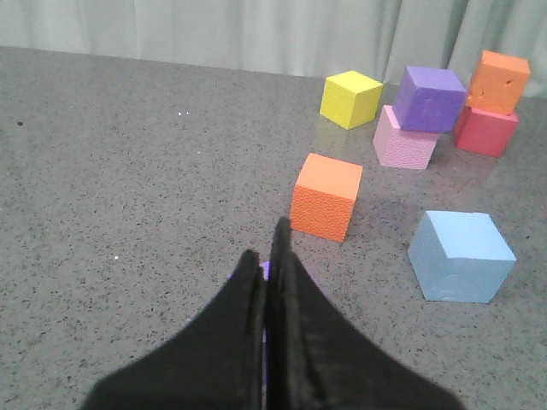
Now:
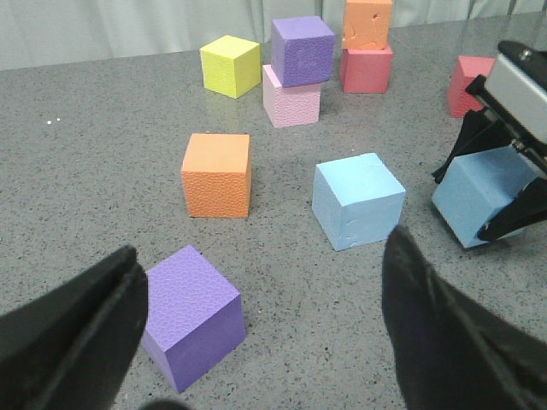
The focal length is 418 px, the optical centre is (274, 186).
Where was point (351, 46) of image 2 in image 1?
[476, 105]
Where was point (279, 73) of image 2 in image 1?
[400, 115]
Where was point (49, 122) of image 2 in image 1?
[179, 114]
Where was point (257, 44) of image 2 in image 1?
[380, 84]
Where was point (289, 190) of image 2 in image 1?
[386, 227]
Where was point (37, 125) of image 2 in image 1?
[169, 113]
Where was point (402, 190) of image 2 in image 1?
[513, 259]
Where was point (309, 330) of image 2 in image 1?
hidden
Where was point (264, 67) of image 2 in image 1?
[385, 106]
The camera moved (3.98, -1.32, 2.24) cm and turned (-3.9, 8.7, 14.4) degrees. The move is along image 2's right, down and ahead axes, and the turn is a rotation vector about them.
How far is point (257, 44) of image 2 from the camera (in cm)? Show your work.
Match in image 1: (380, 84)
Lens distortion: small
With the camera's turn undone = (380, 84) rotated by (3.9, -8.7, -14.4) degrees = (285, 41)
Shift in x = 285 − 257 = 28 px
Pixels from centre = 285 − 274 = 11 px
Depth = (focal length × move right − pixels from centre × move ahead) / shift = (418 × 3.98 − 11 × 2.24) / 28 = (1663.64 − 24.64) / 28 = 1639 / 28 = 58.5 cm
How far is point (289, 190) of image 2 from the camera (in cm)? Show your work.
Match in image 1: (386, 227)
Lens distortion: small
With the camera's turn undone = (386, 227) rotated by (3.9, -8.7, -14.4) degrees = (323, 177)
Shift in x = 323 − 289 = 34 px
Pixels from centre = 323 − 274 = 49 px
Depth = (focal length × move right − pixels from centre × move ahead) / shift = (418 × 3.98 − 49 × 2.24) / 34 = (1663.64 − 109.76) / 34 = 1553.88 / 34 = 45.7 cm
